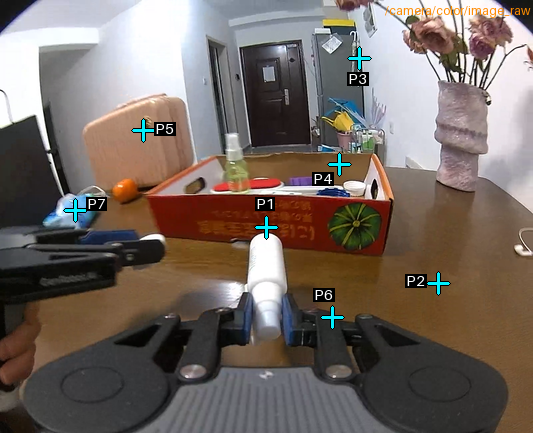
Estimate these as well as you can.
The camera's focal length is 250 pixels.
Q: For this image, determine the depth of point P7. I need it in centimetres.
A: ~42 cm
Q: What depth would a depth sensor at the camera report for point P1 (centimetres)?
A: ~29 cm
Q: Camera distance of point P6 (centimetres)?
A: ~10 cm
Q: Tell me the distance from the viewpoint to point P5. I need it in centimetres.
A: ~51 cm
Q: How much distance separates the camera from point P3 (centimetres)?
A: ~216 cm
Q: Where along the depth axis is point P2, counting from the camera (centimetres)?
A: ~22 cm
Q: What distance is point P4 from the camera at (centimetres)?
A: ~44 cm
